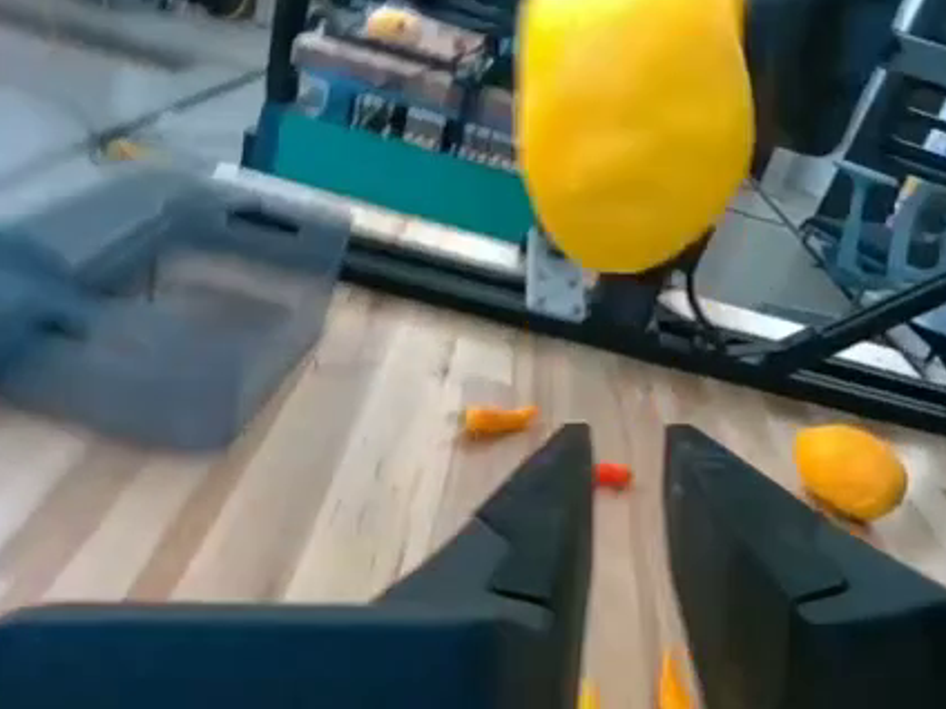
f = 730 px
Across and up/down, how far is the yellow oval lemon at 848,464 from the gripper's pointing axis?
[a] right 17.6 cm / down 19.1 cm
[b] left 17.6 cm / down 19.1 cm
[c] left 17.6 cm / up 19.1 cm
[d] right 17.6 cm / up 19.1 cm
a
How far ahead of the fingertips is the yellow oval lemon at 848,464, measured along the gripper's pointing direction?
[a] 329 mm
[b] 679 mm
a
